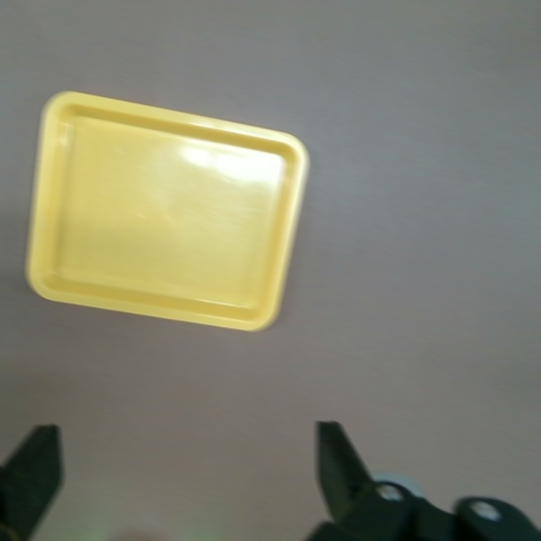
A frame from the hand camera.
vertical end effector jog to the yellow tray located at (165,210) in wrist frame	4 in up
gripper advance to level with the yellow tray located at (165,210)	17 in
